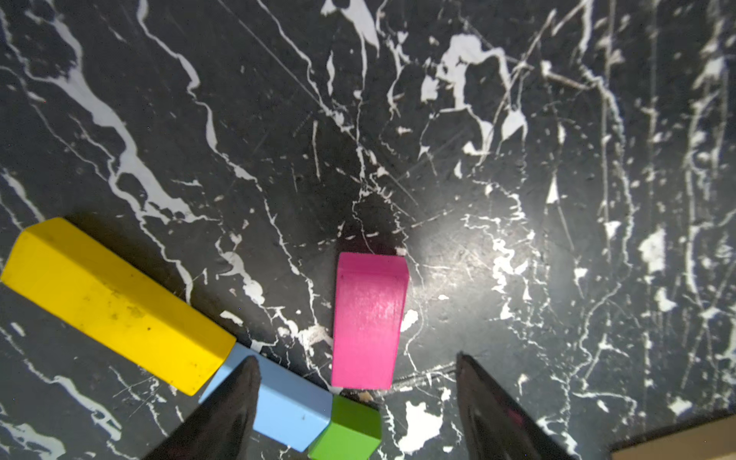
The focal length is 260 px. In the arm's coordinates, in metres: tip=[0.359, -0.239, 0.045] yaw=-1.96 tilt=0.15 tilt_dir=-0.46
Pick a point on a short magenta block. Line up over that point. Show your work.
Short magenta block: at (368, 319)
Spot straight below the gripper: (360, 343)
Gap right in the picture ≈ 0.004 m
Gap up in the picture ≈ 0.012 m
Picture right, in the arm's axes = (cos(yaw), sin(yaw)) = (cos(-1.96), sin(-1.96)) = (-0.379, -0.925)
Picture up, in the arm's axes = (-sin(yaw), cos(yaw)) = (0.925, -0.379)
Move = gap right × picture right + gap up × picture up = 0.004 × (-0.379, -0.925) + 0.012 × (0.925, -0.379) = (0.010, -0.008) m
New position = tip + move = (0.359, -0.239) + (0.010, -0.008) = (0.369, -0.247) m
Distance to move = √(0.010² + (-0.008)²) = 0.013 m
Lined up already (within 0.02 m)? 0.013 < 0.02, so yes
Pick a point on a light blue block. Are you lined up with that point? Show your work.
Light blue block: at (290, 411)
Spot straight below the gripper: (360, 343)
Gap right in the picture ≈ -0.034 m
Gap up in the picture ≈ -0.043 m
Picture right, in the arm's axes = (cos(yaw), sin(yaw)) = (cos(-1.96), sin(-1.96)) = (-0.379, -0.925)
Picture up, in the arm's axes = (-sin(yaw), cos(yaw)) = (0.925, -0.379)
Move = gap right × picture right + gap up × picture up = -0.034 × (-0.379, -0.925) + (-0.043) × (0.925, -0.379) = (-0.027, 0.048) m
New position = tip + move = (0.359, -0.239) + (-0.027, 0.048) = (0.332, -0.191) m
Distance to move = √((-0.027)² + 0.048²) = 0.055 m
Lined up (within 0.02 m)? 0.055 ≥ 0.02, so no
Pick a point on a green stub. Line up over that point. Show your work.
Green stub: at (349, 430)
Spot straight below the gripper: (360, 343)
Gap right in the picture ≈ -0.005 m
Gap up in the picture ≈ -0.057 m
Picture right, in the arm's axes = (cos(yaw), sin(yaw)) = (cos(-1.96), sin(-1.96)) = (-0.379, -0.925)
Picture up, in the arm's axes = (-sin(yaw), cos(yaw)) = (0.925, -0.379)
Move = gap right × picture right + gap up × picture up = -0.005 × (-0.379, -0.925) + (-0.057) × (0.925, -0.379) = (-0.051, 0.026) m
New position = tip + move = (0.359, -0.239) + (-0.051, 0.026) = (0.308, -0.213) m
Distance to move = √((-0.051)² + 0.026²) = 0.057 m
Lined up already (within 0.02 m)? 0.057 ≥ 0.02, so no
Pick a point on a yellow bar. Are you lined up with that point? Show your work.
Yellow bar: at (115, 303)
Spot straight below the gripper: (360, 343)
Gap right in the picture ≈ -0.102 m
Gap up in the picture ≈ 0.016 m
Picture right, in the arm's axes = (cos(yaw), sin(yaw)) = (cos(-1.96), sin(-1.96)) = (-0.379, -0.925)
Picture up, in the arm's axes = (-sin(yaw), cos(yaw)) = (0.925, -0.379)
Move = gap right × picture right + gap up × picture up = -0.102 × (-0.379, -0.925) + 0.016 × (0.925, -0.379) = (0.053, 0.088) m
New position = tip + move = (0.359, -0.239) + (0.053, 0.088) = (0.412, -0.151) m
Distance to move = √(0.053² + 0.088²) = 0.103 m
Lined up (within 0.02 m)? 0.103 ≥ 0.02, so no
